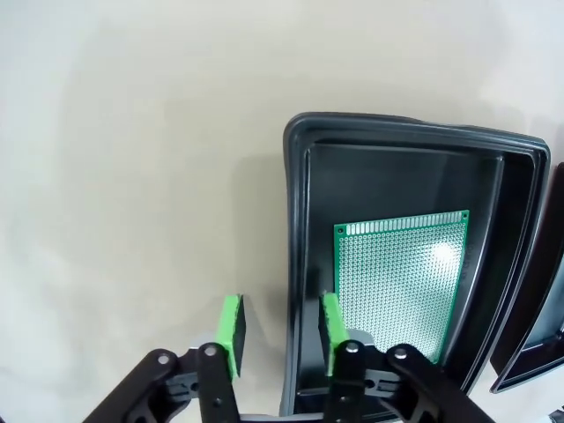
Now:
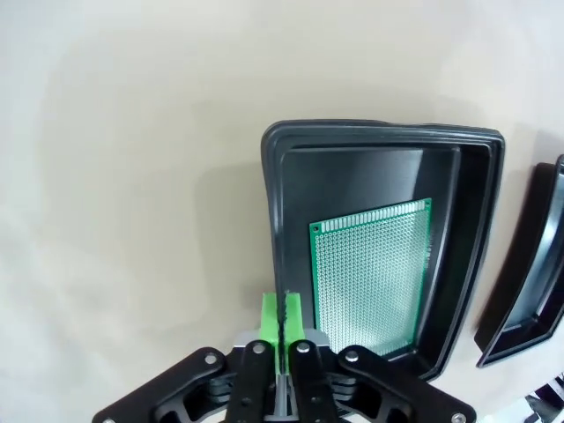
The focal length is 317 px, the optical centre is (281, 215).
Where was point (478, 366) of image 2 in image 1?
[493, 390]
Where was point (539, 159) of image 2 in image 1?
[562, 157]
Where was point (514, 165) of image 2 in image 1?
hidden
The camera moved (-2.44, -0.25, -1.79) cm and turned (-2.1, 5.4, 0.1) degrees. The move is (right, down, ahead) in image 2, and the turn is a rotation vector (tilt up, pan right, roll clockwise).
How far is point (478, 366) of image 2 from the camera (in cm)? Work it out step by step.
In image 1: (493, 390)
Lens distortion: too large to triangulate
Estimated depth ≈ 21.2 cm
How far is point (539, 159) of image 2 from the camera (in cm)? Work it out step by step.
In image 1: (562, 157)
Lens distortion: too large to triangulate
Estimated depth ≈ 18.4 cm
